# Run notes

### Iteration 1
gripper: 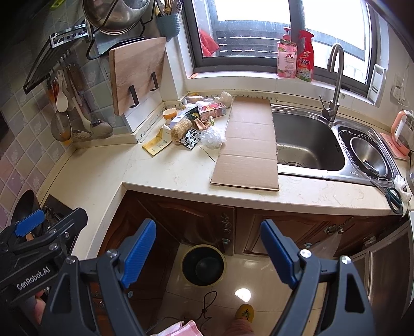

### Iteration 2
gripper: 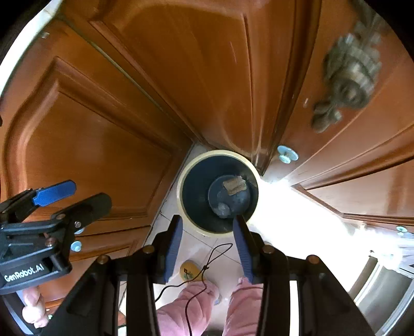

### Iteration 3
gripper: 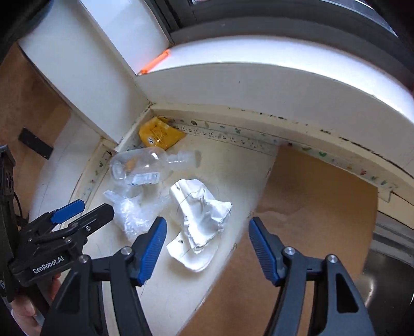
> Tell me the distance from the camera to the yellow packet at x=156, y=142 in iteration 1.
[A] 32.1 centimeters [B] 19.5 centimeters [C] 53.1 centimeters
C
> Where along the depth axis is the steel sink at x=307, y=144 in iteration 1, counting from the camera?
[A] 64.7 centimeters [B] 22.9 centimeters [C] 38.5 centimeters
A
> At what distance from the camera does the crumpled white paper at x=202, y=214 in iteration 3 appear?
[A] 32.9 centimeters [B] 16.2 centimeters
B
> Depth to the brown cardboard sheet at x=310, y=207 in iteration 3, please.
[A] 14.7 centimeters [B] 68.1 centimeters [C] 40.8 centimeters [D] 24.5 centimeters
A
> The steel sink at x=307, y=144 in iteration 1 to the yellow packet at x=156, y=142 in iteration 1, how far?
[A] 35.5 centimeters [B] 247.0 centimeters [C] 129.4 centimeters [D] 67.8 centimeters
D
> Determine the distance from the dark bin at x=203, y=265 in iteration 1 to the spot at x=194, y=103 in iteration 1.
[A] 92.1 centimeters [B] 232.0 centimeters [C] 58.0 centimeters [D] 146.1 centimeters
A
